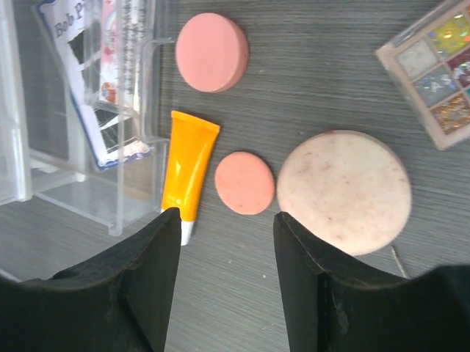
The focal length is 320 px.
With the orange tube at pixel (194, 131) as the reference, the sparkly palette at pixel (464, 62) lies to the right in the picture.
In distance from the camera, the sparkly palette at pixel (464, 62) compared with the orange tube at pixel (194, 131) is closer.
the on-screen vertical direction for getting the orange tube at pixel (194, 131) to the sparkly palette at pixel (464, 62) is up
